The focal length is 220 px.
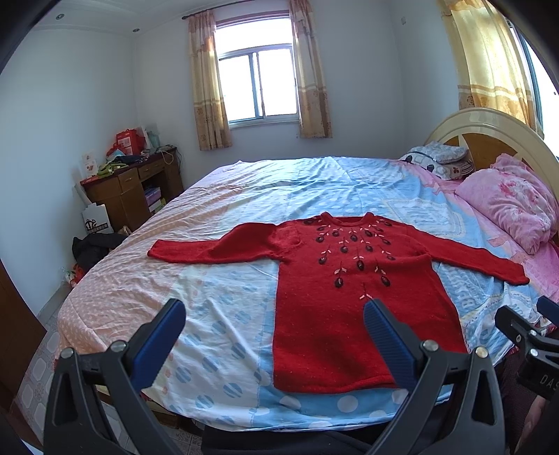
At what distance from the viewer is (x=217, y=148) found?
7.606ft

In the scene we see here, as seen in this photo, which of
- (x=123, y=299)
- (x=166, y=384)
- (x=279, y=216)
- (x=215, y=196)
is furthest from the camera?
(x=215, y=196)

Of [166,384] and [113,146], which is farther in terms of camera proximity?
[113,146]

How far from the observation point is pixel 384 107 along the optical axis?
183.3 centimetres

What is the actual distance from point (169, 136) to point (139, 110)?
659mm

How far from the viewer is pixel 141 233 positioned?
0.663 metres

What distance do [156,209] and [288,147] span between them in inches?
63.56

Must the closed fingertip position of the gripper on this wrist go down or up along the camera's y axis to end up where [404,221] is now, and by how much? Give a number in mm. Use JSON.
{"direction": "up", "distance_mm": 91}

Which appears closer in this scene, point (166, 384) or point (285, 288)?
point (166, 384)

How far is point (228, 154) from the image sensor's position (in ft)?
7.713

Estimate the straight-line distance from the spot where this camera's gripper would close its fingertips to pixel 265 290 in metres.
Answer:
0.289

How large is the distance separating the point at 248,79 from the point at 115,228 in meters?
2.141

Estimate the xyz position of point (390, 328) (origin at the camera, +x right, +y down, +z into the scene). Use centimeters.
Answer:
(5.4, 4.1, 8.1)

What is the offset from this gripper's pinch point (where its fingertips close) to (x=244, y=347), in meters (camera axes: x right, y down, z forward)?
(-0.045, 0.139, 0.180)

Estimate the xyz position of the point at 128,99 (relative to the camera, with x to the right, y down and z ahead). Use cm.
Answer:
(-187.0, -180.4, 184.0)

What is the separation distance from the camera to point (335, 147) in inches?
85.00

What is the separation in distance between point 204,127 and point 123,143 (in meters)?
0.969

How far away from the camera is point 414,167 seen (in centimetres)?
118.8

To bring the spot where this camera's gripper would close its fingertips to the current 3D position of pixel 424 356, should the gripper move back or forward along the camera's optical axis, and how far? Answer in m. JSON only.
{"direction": "back", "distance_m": 0.073}

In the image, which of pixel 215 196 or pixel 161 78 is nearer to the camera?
pixel 215 196

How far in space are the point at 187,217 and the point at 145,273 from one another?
289 millimetres

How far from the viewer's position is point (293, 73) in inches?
73.23

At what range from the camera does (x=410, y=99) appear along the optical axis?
5.193ft

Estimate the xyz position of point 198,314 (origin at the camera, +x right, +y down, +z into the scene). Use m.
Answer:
(-0.140, 0.142, 0.369)

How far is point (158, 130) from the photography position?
87.54 inches

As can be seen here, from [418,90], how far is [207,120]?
2.317 metres

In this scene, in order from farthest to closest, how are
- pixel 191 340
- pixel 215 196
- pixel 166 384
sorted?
pixel 215 196 > pixel 191 340 > pixel 166 384
